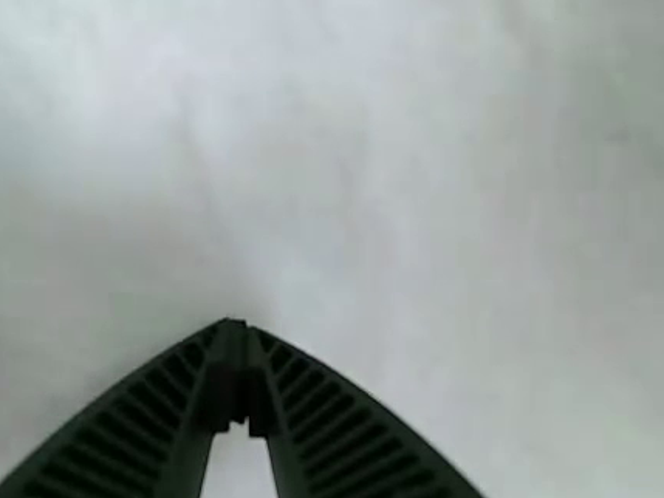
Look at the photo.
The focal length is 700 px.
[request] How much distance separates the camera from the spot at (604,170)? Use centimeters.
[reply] 12.1 cm.
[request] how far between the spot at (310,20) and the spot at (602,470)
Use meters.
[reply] 0.094 m.
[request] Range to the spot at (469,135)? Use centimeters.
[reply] 11.9 cm.
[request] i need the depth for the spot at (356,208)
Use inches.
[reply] 4.7 in.
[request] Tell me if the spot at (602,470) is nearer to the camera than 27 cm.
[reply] Yes.
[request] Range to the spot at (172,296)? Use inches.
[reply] 4.8 in.
